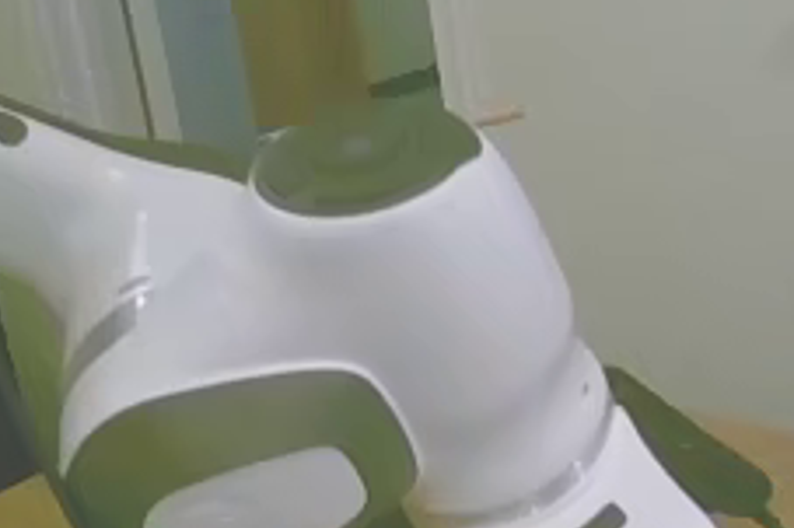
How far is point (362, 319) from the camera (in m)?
0.421
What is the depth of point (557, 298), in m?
0.457
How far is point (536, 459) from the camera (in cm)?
46.5
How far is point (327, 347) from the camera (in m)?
0.424
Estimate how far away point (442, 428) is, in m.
0.448
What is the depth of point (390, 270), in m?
0.413
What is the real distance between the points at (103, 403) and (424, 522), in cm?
12.8
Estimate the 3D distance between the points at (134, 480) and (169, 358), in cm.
3.8
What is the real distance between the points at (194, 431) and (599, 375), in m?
0.148
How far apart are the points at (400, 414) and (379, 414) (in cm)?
1.1
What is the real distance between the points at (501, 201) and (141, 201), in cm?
15.3
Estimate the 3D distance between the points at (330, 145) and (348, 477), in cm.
10.4
